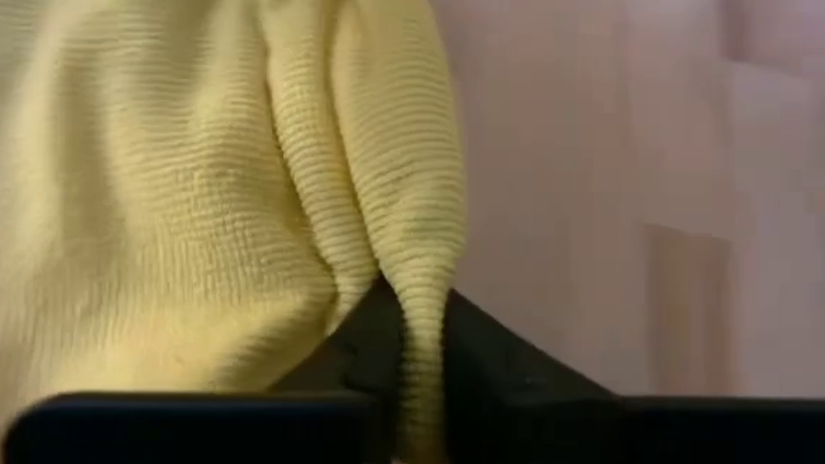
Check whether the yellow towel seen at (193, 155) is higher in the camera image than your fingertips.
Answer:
Yes.
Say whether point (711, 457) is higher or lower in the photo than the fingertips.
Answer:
In the photo, point (711, 457) appears lower than the fingertips.
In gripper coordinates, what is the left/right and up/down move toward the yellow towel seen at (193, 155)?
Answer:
You'd move 52 mm to the left and 34 mm up.
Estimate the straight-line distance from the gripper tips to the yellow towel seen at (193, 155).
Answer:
I estimate 63 mm.
